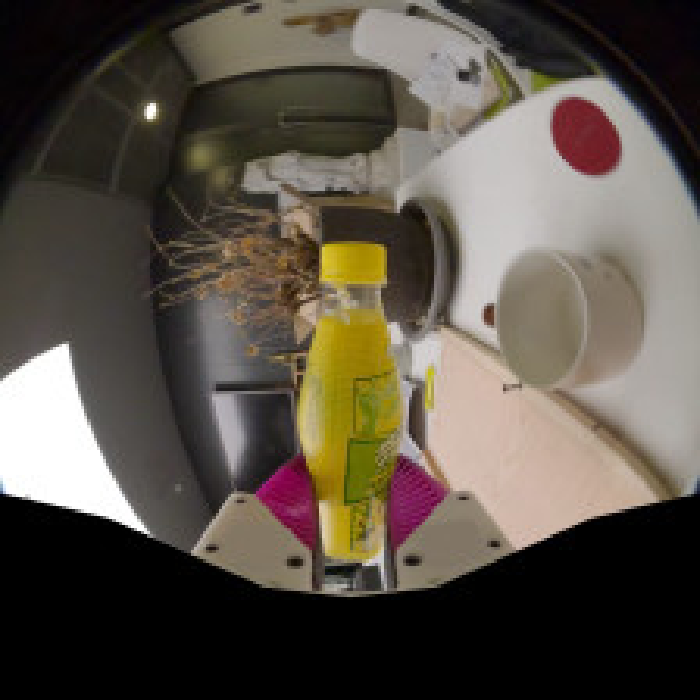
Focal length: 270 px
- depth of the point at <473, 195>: 30.7 cm
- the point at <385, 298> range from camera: 42.3 cm
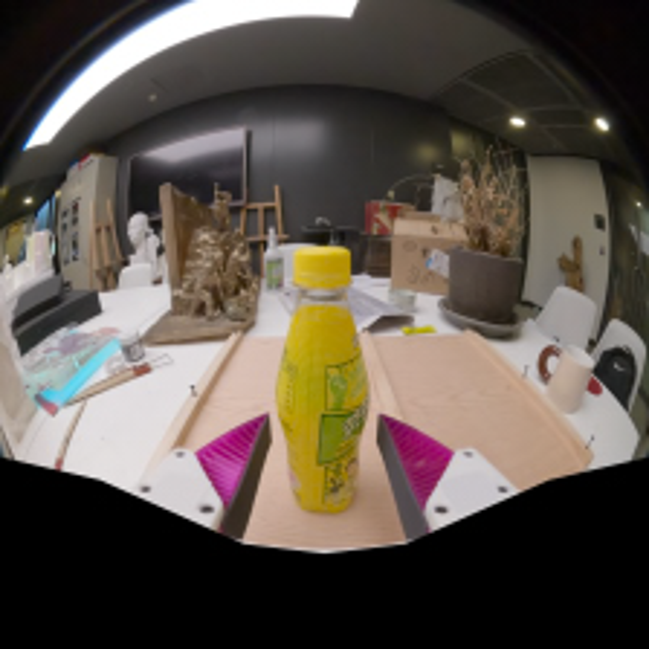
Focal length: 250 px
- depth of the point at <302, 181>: 223.9 cm
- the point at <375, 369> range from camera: 40.9 cm
